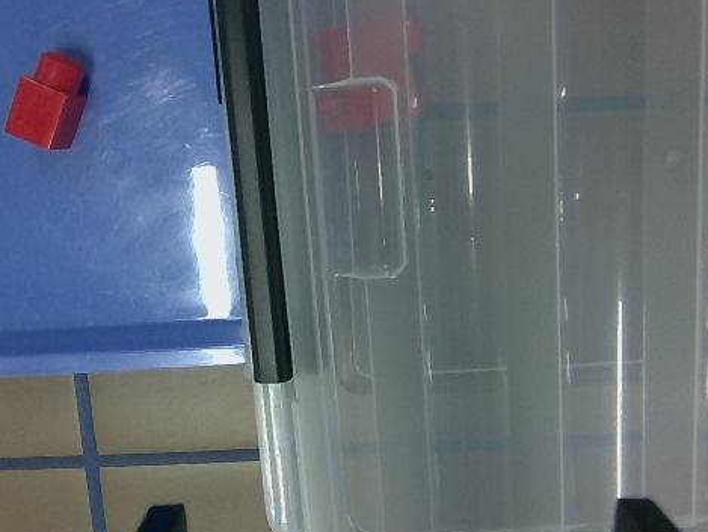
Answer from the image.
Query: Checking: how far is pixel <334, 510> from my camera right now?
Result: 33.2 cm.
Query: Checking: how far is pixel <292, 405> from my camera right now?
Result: 31.3 cm.
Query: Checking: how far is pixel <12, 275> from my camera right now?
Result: 48.1 cm.
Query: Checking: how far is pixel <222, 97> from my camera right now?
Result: 28.6 cm.
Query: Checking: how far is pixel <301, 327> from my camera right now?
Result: 30.4 cm.
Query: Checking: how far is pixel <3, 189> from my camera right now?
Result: 46.9 cm.
